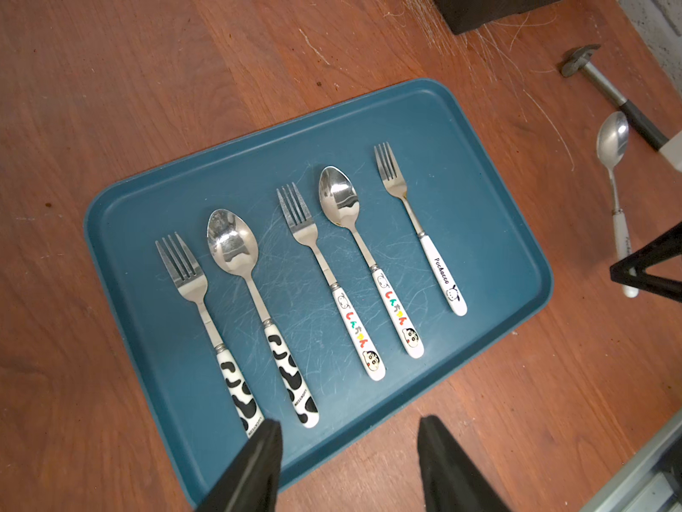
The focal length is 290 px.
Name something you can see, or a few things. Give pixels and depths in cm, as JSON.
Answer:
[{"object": "blue tray", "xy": [481, 177], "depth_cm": 31.2}, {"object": "cow-patterned fork", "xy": [197, 297], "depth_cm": 24.2}, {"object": "cartoon-handled fork", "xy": [330, 283], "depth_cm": 25.7}, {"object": "matching Pochacco fork", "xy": [430, 248], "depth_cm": 27.6}]

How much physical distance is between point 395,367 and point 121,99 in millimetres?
344

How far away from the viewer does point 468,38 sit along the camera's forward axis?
35.7 centimetres

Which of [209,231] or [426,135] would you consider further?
[426,135]

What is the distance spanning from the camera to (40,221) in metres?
0.247

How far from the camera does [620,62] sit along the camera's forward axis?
0.391 meters

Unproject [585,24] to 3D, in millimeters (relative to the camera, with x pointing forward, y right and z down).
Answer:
(397, 352, -310)

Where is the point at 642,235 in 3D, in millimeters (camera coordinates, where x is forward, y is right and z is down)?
(328, 364, -23)

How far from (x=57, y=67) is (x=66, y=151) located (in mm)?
82

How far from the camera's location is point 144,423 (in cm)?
22.6

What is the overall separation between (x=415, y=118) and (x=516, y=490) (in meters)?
0.356

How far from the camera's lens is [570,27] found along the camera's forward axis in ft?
1.282

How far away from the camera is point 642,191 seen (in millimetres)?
343

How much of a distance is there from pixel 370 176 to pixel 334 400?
199 millimetres

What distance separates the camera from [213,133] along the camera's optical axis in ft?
0.931

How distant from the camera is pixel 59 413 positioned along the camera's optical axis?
220mm

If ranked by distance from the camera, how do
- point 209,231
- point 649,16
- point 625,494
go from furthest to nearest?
point 649,16
point 625,494
point 209,231

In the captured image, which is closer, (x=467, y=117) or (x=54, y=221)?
(x=54, y=221)
